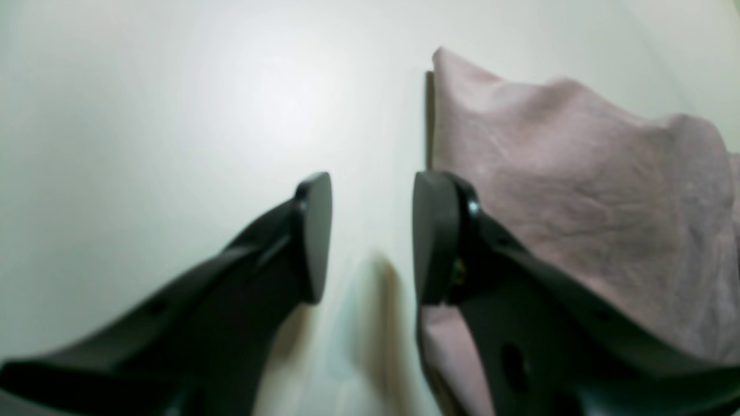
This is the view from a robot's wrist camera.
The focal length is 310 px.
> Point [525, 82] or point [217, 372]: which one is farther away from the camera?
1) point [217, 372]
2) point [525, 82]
2) point [525, 82]
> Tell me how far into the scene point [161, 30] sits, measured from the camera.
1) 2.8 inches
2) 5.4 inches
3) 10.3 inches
2) 5.4 inches
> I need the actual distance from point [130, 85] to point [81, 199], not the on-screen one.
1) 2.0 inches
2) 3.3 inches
1) 2.0 inches
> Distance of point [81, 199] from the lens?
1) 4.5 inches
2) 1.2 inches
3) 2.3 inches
1) 4.5 inches
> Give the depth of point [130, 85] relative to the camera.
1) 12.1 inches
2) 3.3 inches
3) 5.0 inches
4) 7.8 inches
3) 5.0 inches
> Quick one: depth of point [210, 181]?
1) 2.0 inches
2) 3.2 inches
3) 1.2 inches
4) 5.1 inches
4) 5.1 inches
